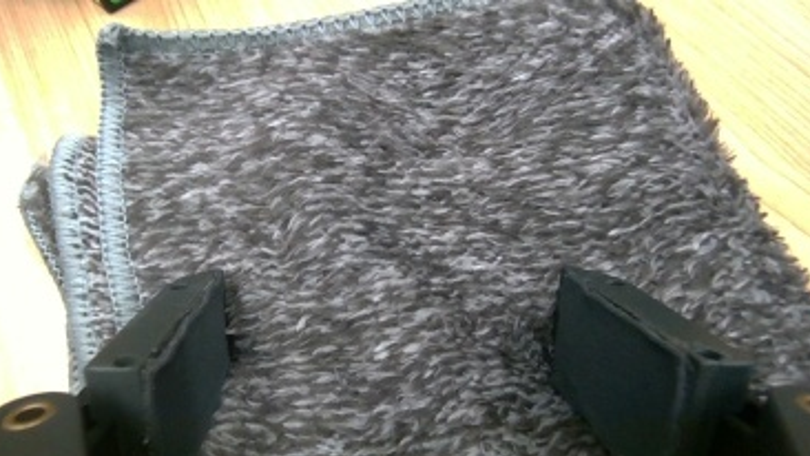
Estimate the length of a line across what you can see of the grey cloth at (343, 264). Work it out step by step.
Physical size: about 15.4 cm
Edge pixels: (49, 264), (795, 264)
Size in pixels = 795 - 49 = 746 px
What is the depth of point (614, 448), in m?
0.074
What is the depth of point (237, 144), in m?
0.111
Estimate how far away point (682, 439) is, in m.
0.062
